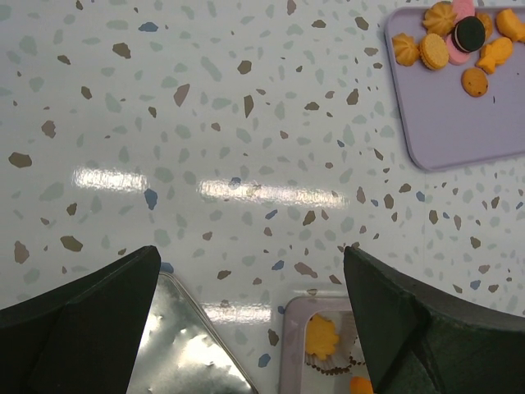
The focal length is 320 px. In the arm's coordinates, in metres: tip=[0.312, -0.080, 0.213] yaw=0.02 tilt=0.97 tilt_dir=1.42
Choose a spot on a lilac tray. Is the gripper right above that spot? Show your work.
Lilac tray: pixel (454, 129)
Spot straight below the gripper: (210, 241)
Offset right in the picture ≈ 0.329 m
Offset up in the picture ≈ 0.152 m
Picture right, in the arm's axes = (cos(yaw), sin(yaw)) = (cos(0.02), sin(0.02)) = (1.000, 0.020)
Picture up, in the arm's axes = (-sin(yaw), cos(yaw)) = (-0.020, 1.000)
Move = offset right · picture right + offset up · picture up = 0.329 · (1.000, 0.020) + 0.152 · (-0.020, 1.000) = (0.326, 0.159) m
Target = tip + move = (0.312, -0.080) + (0.326, 0.159) = (0.638, 0.079) m
Distance to move = √(0.326² + 0.159²) = 0.363 m
Lined up (within 0.02 m)? 0.363 ≥ 0.02, so no
